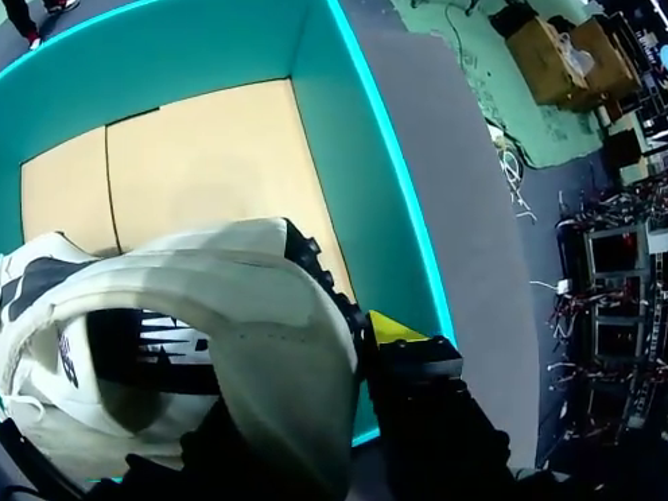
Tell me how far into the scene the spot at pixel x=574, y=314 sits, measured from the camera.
About 1.54 m from the camera.
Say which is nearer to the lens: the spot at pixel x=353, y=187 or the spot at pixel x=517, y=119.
The spot at pixel x=353, y=187 is closest.
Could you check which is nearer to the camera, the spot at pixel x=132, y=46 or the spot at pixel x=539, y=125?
Going with the spot at pixel x=132, y=46.
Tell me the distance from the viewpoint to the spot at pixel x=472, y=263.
Maybe 0.33 m.
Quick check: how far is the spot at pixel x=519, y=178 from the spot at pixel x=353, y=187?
roughly 1.64 m
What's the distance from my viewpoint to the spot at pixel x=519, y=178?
Estimated at 1.39 m.
